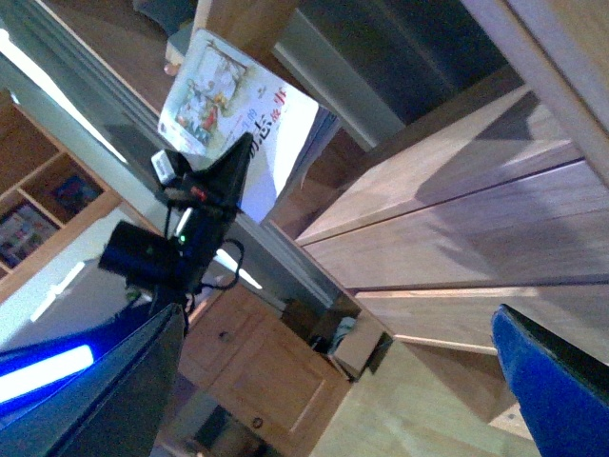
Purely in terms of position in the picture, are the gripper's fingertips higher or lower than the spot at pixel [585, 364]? Higher.
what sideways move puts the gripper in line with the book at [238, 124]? Left by 3.1 in.
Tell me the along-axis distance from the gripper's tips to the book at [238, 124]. 12.8 in.
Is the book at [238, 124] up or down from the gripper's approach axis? Down.
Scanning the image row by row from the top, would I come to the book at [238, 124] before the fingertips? Yes.
